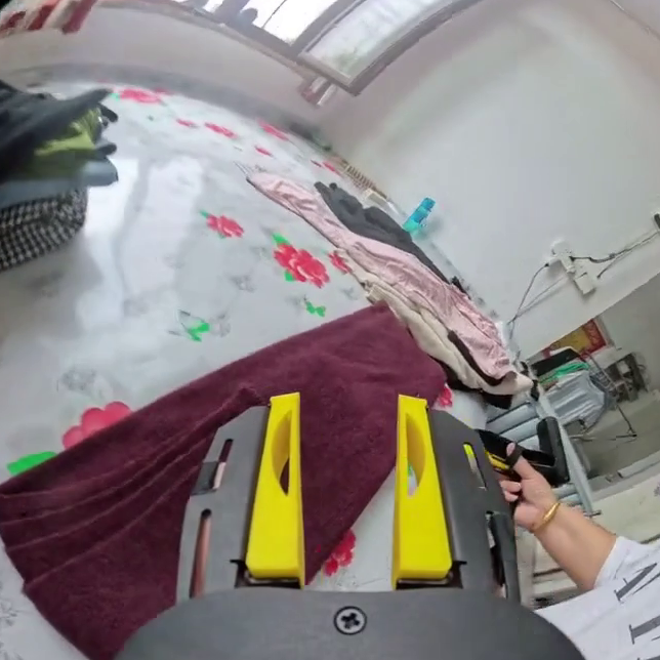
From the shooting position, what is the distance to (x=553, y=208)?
122.1 centimetres

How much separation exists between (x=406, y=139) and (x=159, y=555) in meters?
2.058

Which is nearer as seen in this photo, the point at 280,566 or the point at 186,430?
the point at 280,566

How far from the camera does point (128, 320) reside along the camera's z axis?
302mm

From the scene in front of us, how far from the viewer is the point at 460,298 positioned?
2.849ft

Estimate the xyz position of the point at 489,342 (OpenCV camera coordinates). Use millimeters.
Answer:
(472, 21, 781)

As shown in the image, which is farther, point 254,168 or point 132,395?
point 254,168

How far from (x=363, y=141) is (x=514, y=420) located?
199.2cm

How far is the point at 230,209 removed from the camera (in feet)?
1.953

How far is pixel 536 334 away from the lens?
139.5 cm

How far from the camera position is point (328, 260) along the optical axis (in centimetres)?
71.3

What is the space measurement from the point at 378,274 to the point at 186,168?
0.567 meters

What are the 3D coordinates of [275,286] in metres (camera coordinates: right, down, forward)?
(-0.097, -0.079, 0.514)

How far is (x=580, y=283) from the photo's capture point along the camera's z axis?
1201 millimetres

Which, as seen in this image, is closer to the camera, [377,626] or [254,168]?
[377,626]

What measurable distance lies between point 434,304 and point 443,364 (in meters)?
0.182

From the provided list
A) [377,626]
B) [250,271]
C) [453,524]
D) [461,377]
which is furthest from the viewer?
[461,377]

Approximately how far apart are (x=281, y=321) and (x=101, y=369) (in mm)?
272

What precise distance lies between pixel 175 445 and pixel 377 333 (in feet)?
1.458

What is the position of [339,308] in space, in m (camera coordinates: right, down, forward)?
(0.020, -0.044, 0.600)

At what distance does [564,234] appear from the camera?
47.92 inches

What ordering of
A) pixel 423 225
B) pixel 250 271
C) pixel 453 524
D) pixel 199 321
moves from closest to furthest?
pixel 453 524, pixel 199 321, pixel 250 271, pixel 423 225

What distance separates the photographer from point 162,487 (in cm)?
20.2
